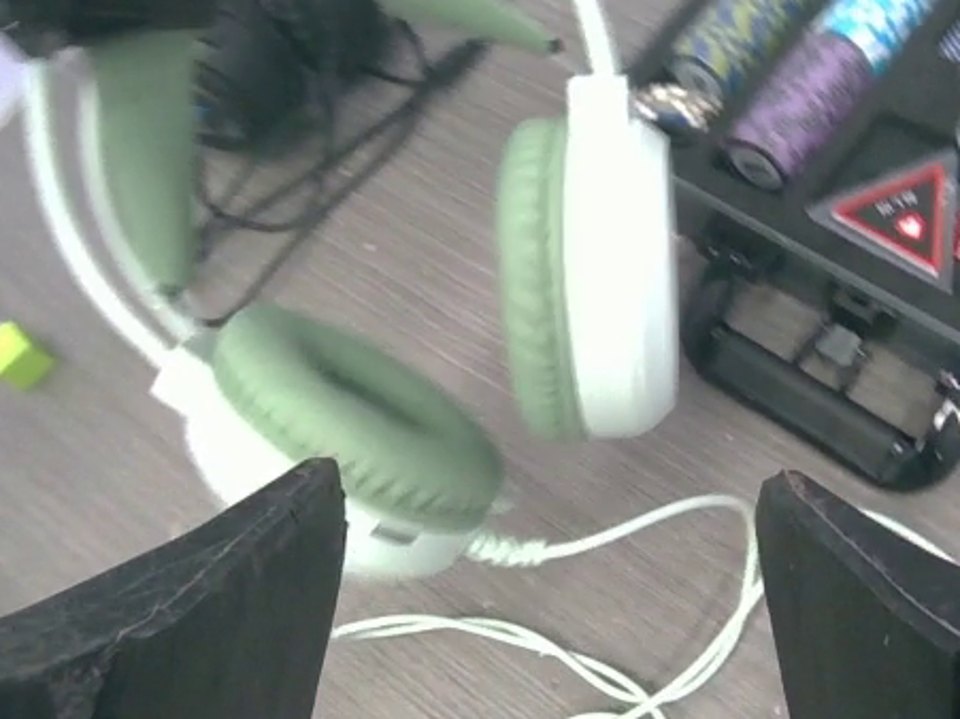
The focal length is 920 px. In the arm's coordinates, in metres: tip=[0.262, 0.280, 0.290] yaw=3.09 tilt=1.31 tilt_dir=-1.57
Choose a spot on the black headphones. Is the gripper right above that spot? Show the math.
Black headphones: pixel (296, 37)
Going straight down, the gripper lands at: (676, 681)
Gap right in the picture ≈ -0.182 m
Gap up in the picture ≈ 0.331 m
Picture right, in the arm's axes = (cos(yaw), sin(yaw)) = (cos(3.09), sin(3.09)) = (-0.999, 0.052)
Picture up, in the arm's axes = (-sin(yaw), cos(yaw)) = (-0.052, -0.999)
Move = gap right · picture right + gap up · picture up = -0.182 · (-0.999, 0.052) + 0.331 · (-0.052, -0.999) = (0.165, -0.340) m
Target = tip + move = (0.262, 0.280) + (0.165, -0.340) = (0.427, -0.060) m
Length of the move = √(0.165² + (-0.340)²) = 0.378 m
Lined up (within 0.02 m)? 0.378 ≥ 0.02, so no
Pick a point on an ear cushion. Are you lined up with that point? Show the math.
Ear cushion: pixel (322, 392)
Going straight down, the gripper lands at: (676, 681)
Gap right in the picture ≈ -0.084 m
Gap up in the picture ≈ 0.061 m
Picture right, in the arm's axes = (cos(yaw), sin(yaw)) = (cos(3.09), sin(3.09)) = (-0.999, 0.052)
Picture up, in the arm's axes = (-sin(yaw), cos(yaw)) = (-0.052, -0.999)
Move = gap right · picture right + gap up · picture up = -0.084 · (-0.999, 0.052) + 0.061 · (-0.052, -0.999) = (0.081, -0.065) m
Target = tip + move = (0.262, 0.280) + (0.081, -0.065) = (0.343, 0.215) m
Length of the move = √(0.081² + (-0.065)²) = 0.104 m
Lined up (within 0.02 m)? 0.104 ≥ 0.02, so no
